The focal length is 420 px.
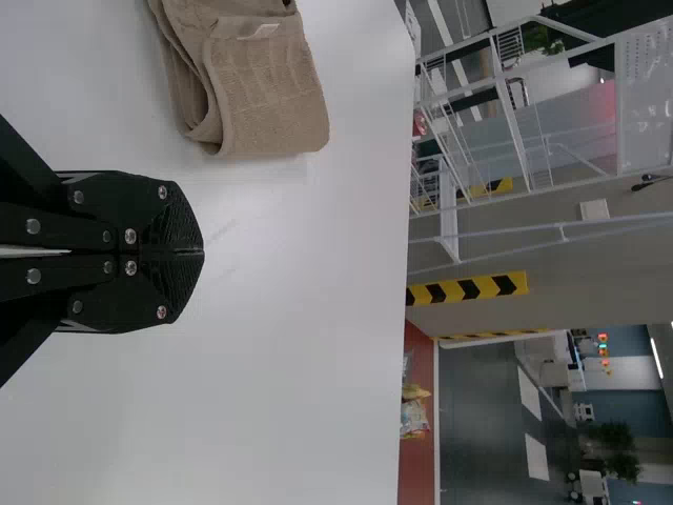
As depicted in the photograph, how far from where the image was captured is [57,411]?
0.217 meters

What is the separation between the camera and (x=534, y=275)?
2.124 m

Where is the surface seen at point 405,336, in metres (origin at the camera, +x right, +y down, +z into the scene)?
(0.417, 0.562, 2.699)

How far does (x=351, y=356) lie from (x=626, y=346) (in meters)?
14.378

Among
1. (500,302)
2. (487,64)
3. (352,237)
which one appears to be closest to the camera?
(352,237)

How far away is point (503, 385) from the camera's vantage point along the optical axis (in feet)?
16.491

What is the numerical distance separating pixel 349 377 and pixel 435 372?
9.248 ft

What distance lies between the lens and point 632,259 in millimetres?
1907

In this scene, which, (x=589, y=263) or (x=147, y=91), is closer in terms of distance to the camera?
(x=147, y=91)

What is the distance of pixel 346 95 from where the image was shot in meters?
0.593

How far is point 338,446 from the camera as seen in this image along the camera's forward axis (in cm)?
42.4

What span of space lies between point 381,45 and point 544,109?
2220 mm

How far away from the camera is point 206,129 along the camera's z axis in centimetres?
32.0

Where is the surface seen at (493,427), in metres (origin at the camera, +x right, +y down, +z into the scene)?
(1.581, 1.848, 4.271)

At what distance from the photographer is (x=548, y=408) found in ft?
26.832

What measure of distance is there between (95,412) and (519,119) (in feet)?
9.205

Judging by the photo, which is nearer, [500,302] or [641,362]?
[500,302]
